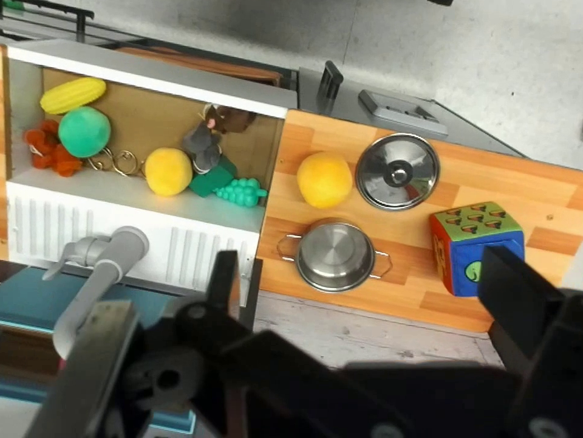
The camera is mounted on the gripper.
Q: What is the position of the yellow ball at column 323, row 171 expressed in the camera frame? Axes: x right, y down, z forward. Answer in inches.
A: 1.5, -2.1, 19.3
Q: Tell me the x, y and z of the metal lid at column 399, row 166 as seen from the camera, in inches, with x right, y down, z forward.
A: 5.1, -2.4, 20.5
Q: Using the camera axes x right, y down, z forward, what are the x, y, z coordinates of the toy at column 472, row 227 in inches?
A: 7.9, 0.3, 19.2
